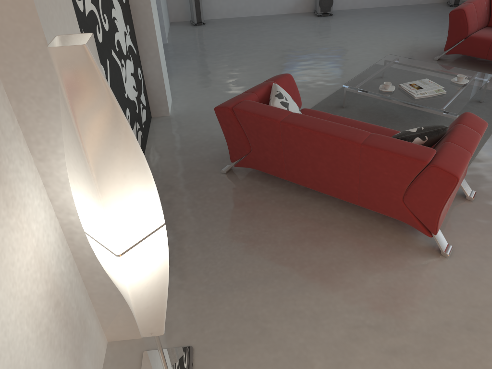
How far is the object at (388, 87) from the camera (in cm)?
429.5
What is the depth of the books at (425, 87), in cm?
426.5
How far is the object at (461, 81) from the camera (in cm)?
435.8
